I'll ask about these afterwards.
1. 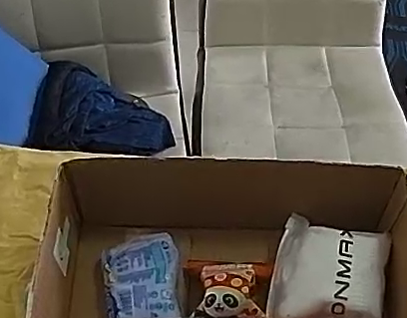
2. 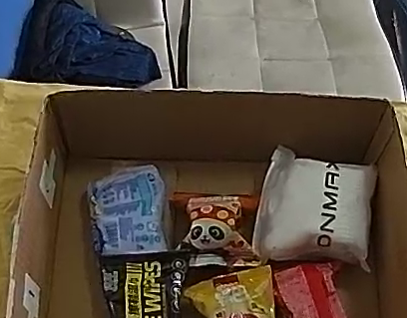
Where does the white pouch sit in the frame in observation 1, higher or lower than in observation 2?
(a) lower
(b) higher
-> (a) lower
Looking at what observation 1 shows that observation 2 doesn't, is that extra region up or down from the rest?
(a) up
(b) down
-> (a) up
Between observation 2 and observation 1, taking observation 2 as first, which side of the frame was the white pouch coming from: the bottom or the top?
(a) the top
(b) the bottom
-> (a) the top
